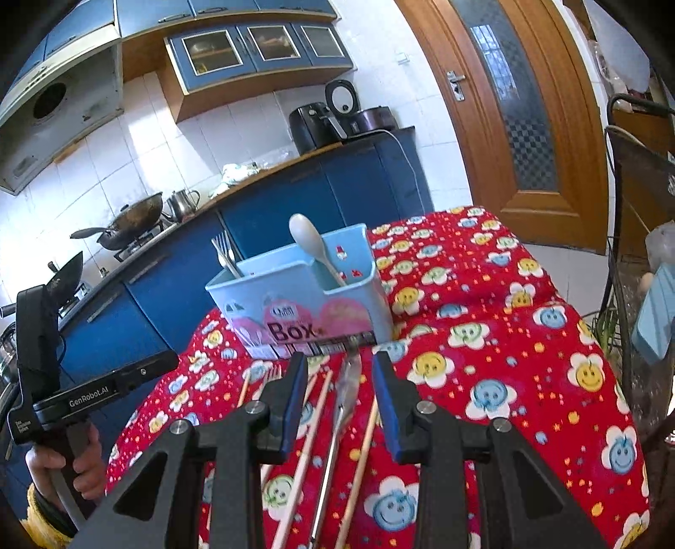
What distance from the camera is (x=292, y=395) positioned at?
0.088 m

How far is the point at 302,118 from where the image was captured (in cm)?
109.2

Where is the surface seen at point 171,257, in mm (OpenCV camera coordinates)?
(-512, -110, 667)

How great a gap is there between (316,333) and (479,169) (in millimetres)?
1414

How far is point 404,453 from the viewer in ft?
0.214

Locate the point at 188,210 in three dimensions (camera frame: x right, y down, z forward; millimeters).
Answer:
(-687, -380, 999)

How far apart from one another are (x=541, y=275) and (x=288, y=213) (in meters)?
0.847

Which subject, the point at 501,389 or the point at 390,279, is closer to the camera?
the point at 501,389

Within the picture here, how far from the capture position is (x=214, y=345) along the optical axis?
0.395 meters

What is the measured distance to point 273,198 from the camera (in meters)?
0.862

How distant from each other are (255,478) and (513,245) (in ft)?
1.246

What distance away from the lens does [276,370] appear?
0.897 ft

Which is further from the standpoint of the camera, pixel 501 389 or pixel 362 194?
pixel 362 194

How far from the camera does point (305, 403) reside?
22.0 centimetres

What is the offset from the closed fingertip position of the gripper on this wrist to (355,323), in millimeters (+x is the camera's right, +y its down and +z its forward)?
(15, -7, 123)

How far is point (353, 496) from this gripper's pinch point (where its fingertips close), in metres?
0.097

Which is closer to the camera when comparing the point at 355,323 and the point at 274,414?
the point at 274,414

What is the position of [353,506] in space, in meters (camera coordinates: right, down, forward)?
(0.010, 0.138, 0.126)

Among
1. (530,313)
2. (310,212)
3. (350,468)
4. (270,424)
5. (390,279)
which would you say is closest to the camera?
(270,424)

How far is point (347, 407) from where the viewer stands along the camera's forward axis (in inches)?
7.89

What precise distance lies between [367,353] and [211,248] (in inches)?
27.35

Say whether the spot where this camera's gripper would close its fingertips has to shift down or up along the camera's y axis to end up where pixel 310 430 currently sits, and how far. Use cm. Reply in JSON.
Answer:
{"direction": "down", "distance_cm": 7.5}

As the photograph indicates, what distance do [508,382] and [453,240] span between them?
26.6cm

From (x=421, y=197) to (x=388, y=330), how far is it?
4.664 ft

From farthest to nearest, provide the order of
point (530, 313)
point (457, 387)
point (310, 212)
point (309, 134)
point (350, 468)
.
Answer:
1. point (309, 134)
2. point (310, 212)
3. point (530, 313)
4. point (457, 387)
5. point (350, 468)

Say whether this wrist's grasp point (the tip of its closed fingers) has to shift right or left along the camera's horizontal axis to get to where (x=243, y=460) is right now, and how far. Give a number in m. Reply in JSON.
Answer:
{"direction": "left", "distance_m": 0.026}

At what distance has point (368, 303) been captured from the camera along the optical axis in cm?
24.1
